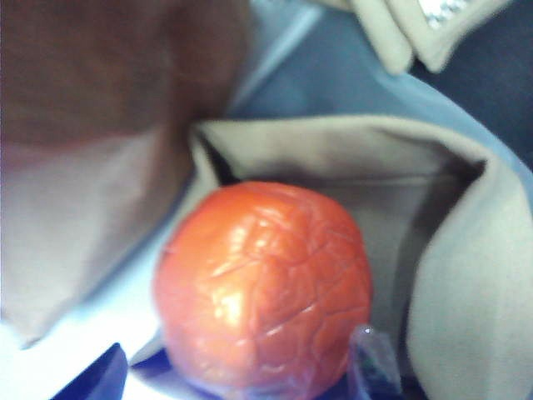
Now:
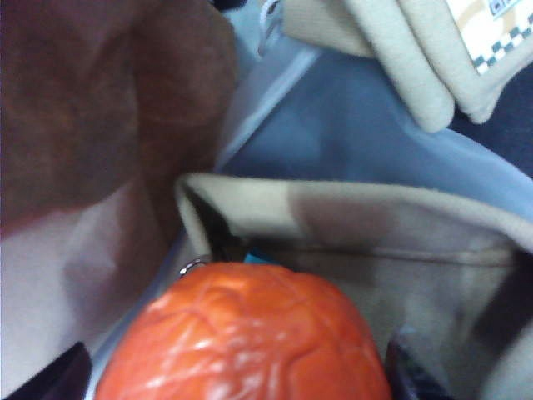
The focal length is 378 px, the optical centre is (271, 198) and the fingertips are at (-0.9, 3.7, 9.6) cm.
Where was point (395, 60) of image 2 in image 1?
[366, 12]
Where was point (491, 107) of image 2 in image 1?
[443, 58]
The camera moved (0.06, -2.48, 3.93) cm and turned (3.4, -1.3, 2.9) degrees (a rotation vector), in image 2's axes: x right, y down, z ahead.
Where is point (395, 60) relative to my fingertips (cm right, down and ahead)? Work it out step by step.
Match in image 1: (366, 12)
Lens distortion: small
With the camera's turn undone = (366, 12) rotated by (-3.4, 1.3, -2.9) degrees = (364, 34)
Parallax in x = 364 - 395 = -31 px
Pixels from centre = 364 - 271 = 93 px
Depth = (focal length · move right - pixels from centre · move ahead) / parallax = (378 · 0.06 - 93 · 3.93) / (-31) = (22.68 - 365.49) / (-31) = -342.81 / (-31) = 11.1 cm
Right of the camera = (x - centre x) · depth / focal length = (395 - 271) · 11.1 / 378 = 3.6 cm
Down from the camera = (y - centre y) · depth / focal length = (60 - 198) · 11.1 / 378 = -4.1 cm
Offset = (right, down, depth) - fingertips = (3.6, -4.1, 11.1) - (-0.9, 3.7, 9.6) = (4.5, -7.8, 1.5) cm
Between the fingers? no
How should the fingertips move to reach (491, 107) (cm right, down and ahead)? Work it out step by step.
Match in image 1: (443, 58)
Lens distortion: small
With the camera's turn undone = (443, 58) rotated by (-3.4, 1.3, -2.9) degrees = (443, 73)
Parallax in x = 443 - 491 = -48 px
Pixels from centre = 443 - 271 = 172 px
Depth = (focal length · move right - pixels from centre · move ahead) / parallax = (378 · 0.06 - 172 · 3.93) / (-48) = (22.68 - 675.96) / (-48) = -653.28 / (-48) = 13.6 cm
Right of the camera = (x - centre x) · depth / focal length = (491 - 271) · 13.6 / 378 = 7.9 cm
Down from the camera = (y - centre y) · depth / focal length = (107 - 198) · 13.6 / 378 = -3.3 cm
Offset = (right, down, depth) - fingertips = (7.9, -3.3, 13.6) - (-0.9, 3.7, 9.6) = (8.8, -7.0, 4.0) cm
Between the fingers? no
